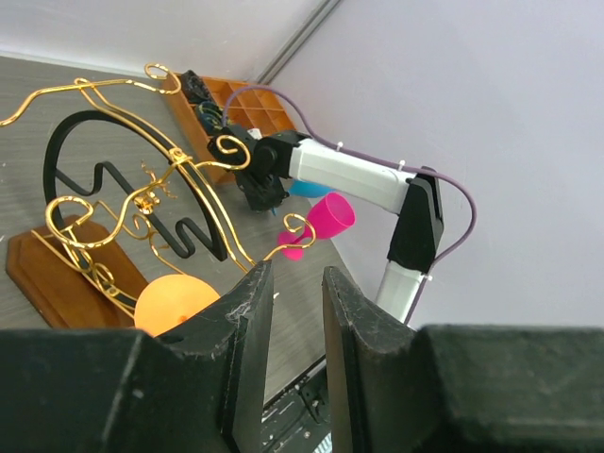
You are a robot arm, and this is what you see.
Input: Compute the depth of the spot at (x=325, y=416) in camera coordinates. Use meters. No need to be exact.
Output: 0.67 meters
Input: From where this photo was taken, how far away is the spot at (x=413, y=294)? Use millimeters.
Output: 548 millimeters
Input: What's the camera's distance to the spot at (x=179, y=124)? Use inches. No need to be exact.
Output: 31 inches
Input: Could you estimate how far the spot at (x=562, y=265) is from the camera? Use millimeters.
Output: 737 millimeters
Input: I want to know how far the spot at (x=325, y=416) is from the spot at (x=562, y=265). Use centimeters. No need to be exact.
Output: 56 centimeters
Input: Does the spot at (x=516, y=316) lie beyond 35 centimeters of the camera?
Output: Yes
